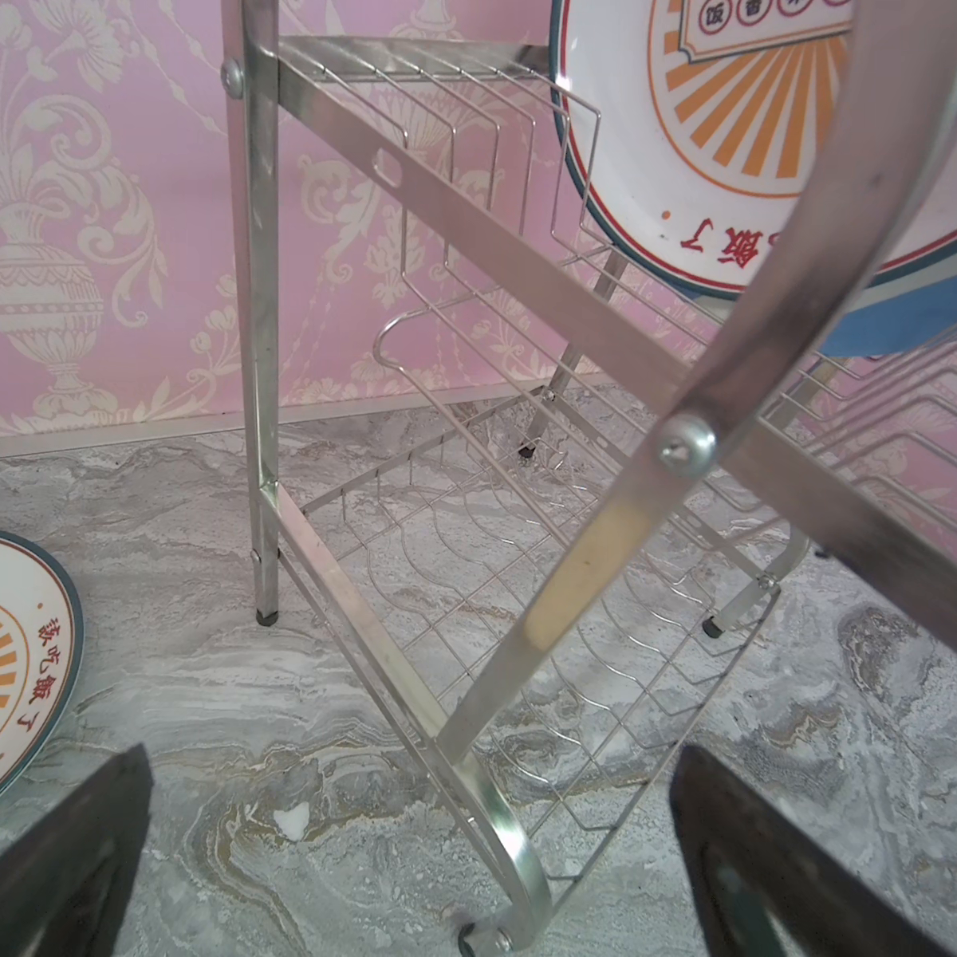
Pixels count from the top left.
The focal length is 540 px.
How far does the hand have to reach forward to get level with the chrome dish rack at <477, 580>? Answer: Around 31.1 cm to go.
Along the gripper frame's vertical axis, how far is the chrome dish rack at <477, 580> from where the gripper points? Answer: The gripper should go 20.0 cm down.
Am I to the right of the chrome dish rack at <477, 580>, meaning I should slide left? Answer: No.
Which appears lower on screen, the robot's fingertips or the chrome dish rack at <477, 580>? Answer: The robot's fingertips are lower in the photo.
